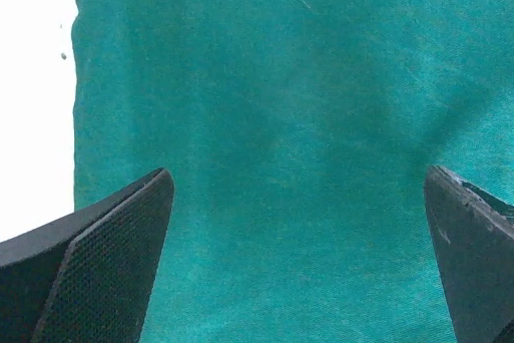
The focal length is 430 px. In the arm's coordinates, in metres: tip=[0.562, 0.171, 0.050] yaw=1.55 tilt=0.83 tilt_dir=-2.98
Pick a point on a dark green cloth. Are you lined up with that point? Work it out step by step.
Dark green cloth: pixel (327, 48)
Going straight down, the gripper lands at: (308, 168)
Error right in the image ≈ 0.007 m
Error up in the image ≈ 0.046 m
Image right, in the arm's axes = (cos(yaw), sin(yaw)) = (cos(1.55), sin(1.55)) = (0.021, 1.000)
Image up, in the arm's axes = (-sin(yaw), cos(yaw)) = (-1.000, 0.021)
Move = error right × image right + error up × image up = 0.007 × (0.021, 1.000) + 0.046 × (-1.000, 0.021) = (-0.046, 0.008) m
Target = tip + move = (0.562, 0.171) + (-0.046, 0.008) = (0.516, 0.179) m
Length of the move = √((-0.046)² + 0.008²) = 0.047 m
Lined up (within 0.02 m)? 0.047 ≥ 0.02, so no
